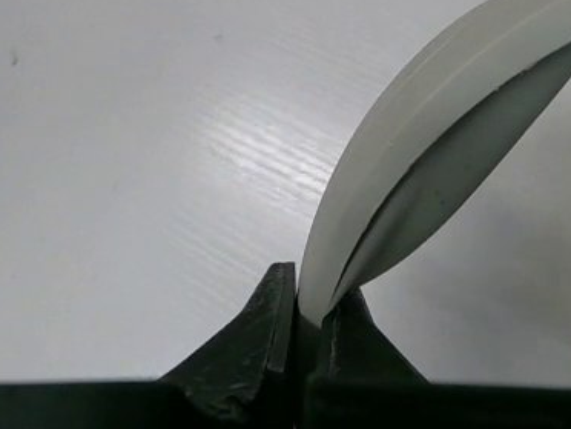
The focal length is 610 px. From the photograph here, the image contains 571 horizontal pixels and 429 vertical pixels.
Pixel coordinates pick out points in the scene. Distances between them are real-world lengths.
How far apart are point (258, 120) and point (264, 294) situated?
0.19m

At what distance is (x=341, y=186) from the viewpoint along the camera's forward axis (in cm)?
10.4

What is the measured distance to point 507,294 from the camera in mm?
264

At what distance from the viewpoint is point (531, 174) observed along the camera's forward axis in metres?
0.26

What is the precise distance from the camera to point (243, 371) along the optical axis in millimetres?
83

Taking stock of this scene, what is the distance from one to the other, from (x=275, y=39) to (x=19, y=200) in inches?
6.39

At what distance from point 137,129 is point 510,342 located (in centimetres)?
21.1

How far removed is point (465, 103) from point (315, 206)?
20.3 cm

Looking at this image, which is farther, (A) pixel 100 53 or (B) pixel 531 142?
(A) pixel 100 53

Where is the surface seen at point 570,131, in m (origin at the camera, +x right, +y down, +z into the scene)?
(0.128, -0.037, 0.261)

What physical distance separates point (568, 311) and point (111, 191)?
23.1 cm

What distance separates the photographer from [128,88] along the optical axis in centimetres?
32.2

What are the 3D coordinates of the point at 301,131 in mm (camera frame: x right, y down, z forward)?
(8, -40, 295)

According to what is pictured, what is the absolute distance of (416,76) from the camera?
3.87 inches

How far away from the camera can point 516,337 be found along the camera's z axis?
0.26 metres

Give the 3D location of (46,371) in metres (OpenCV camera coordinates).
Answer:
(-0.124, 0.082, 0.325)

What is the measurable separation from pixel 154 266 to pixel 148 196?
0.118 ft

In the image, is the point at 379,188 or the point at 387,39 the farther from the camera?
the point at 387,39

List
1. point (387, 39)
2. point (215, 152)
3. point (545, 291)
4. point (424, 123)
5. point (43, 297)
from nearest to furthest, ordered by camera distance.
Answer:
point (424, 123) → point (545, 291) → point (387, 39) → point (215, 152) → point (43, 297)

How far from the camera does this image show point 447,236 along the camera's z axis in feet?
0.90

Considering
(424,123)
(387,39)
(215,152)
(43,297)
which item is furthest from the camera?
(43,297)

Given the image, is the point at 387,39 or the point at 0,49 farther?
the point at 0,49

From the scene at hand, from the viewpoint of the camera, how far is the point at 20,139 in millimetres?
338
